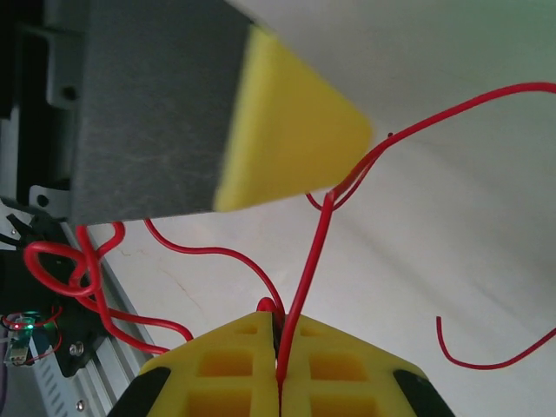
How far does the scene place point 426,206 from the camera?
8.03 inches

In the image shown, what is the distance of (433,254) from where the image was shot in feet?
0.647

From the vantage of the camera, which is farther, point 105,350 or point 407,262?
point 105,350

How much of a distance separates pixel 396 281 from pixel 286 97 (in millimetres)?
171

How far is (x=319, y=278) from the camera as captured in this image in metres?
0.229

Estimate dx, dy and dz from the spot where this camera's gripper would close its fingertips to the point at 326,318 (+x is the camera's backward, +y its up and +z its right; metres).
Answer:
(-0.127, -0.038, 0.031)

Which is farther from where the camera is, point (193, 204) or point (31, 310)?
point (31, 310)

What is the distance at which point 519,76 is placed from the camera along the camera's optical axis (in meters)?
0.193

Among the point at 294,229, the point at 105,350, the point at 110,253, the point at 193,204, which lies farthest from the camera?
the point at 110,253

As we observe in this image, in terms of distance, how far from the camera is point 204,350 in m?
0.071

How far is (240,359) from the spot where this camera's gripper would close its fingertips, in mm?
24

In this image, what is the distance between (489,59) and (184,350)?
0.757ft

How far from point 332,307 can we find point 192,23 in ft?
0.640

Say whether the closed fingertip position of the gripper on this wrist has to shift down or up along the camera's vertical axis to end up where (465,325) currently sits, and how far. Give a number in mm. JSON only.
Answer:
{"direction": "down", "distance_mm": 29}

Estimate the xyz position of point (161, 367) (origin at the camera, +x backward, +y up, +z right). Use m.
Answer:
(-0.064, -0.030, -0.022)

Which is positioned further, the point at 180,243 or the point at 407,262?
the point at 180,243

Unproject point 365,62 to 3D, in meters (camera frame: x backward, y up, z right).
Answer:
(-0.243, 0.104, 0.064)

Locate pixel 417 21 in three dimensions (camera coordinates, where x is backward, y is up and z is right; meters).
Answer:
(-0.230, 0.127, 0.096)

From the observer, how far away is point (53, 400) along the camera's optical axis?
1.119 feet

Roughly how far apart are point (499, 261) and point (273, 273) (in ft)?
0.457

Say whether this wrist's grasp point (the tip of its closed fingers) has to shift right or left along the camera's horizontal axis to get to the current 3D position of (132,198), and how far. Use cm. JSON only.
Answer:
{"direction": "left", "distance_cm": 3.0}

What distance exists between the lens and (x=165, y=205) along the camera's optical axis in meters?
0.068

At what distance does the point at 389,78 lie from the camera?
0.760ft

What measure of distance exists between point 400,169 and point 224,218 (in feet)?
0.457

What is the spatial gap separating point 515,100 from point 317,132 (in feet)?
0.597

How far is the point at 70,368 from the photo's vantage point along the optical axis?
12.85 inches

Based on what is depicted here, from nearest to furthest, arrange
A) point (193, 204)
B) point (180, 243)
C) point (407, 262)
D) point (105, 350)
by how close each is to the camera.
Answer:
1. point (193, 204)
2. point (407, 262)
3. point (180, 243)
4. point (105, 350)
